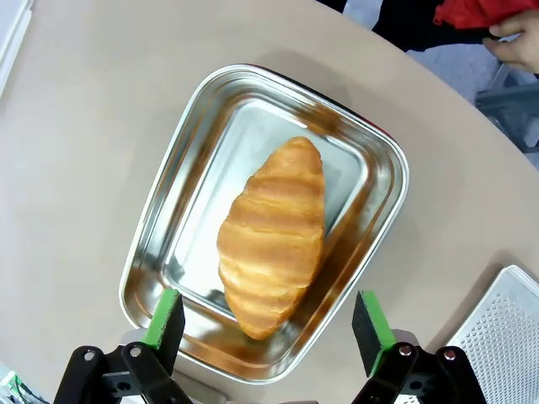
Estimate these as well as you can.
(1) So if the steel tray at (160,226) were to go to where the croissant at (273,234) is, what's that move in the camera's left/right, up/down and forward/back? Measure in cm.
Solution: right by 7.5, down by 0.3 and back by 1.8
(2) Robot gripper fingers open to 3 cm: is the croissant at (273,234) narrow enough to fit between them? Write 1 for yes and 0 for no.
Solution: 0
